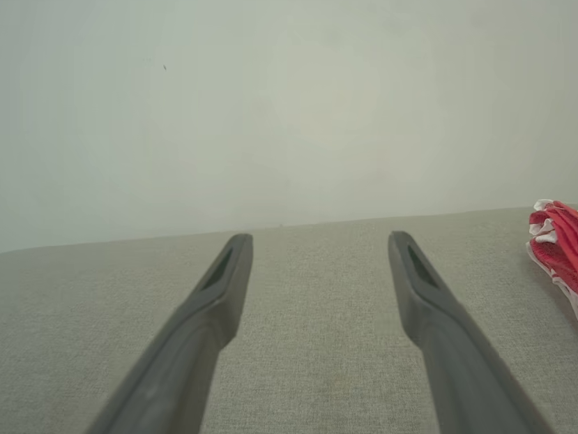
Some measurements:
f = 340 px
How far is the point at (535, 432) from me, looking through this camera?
That's 0.048 meters.
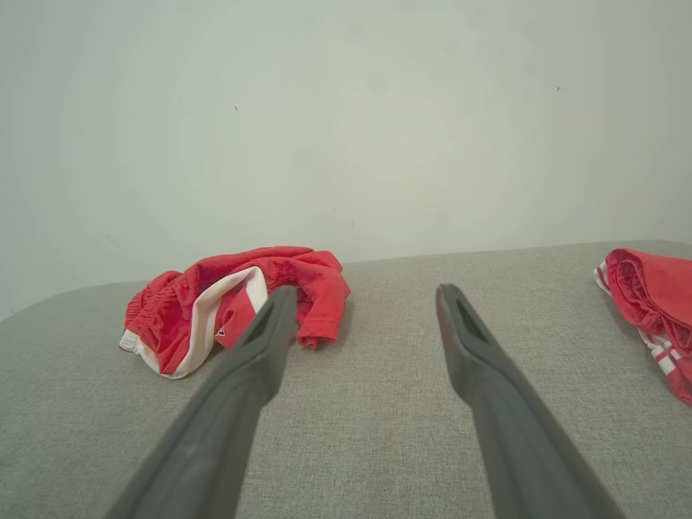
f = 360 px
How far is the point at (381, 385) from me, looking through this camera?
That's 0.265 meters.
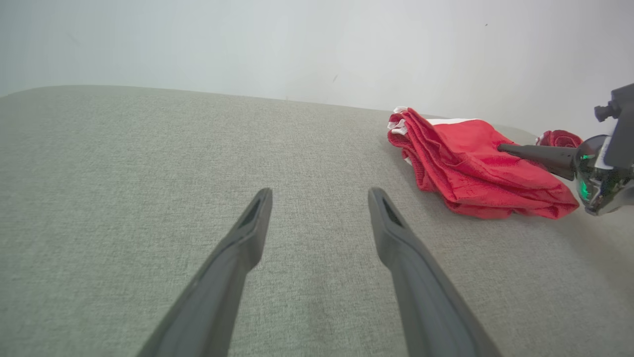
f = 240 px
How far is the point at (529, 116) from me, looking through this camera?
That's 0.797 meters.
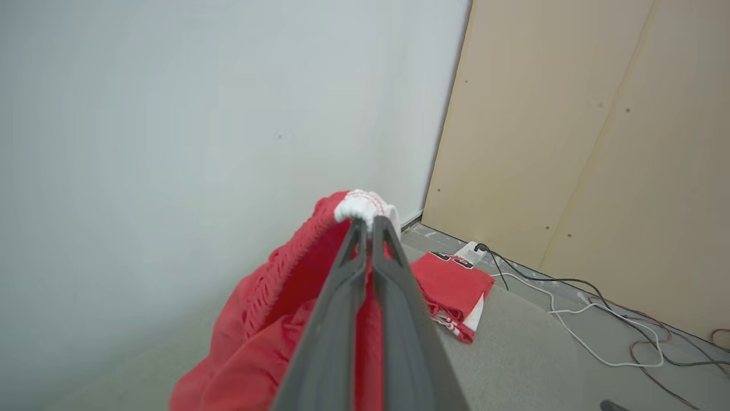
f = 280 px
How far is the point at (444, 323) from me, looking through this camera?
That's 0.427 meters.
